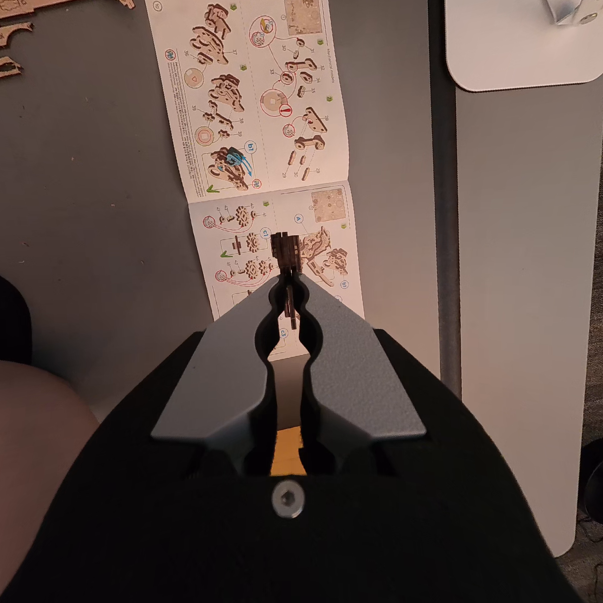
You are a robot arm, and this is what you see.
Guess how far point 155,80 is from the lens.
roughly 0.218 m

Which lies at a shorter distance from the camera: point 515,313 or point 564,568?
point 515,313

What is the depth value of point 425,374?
roughly 0.081 m

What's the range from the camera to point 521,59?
roughly 0.259 m

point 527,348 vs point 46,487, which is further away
point 527,348

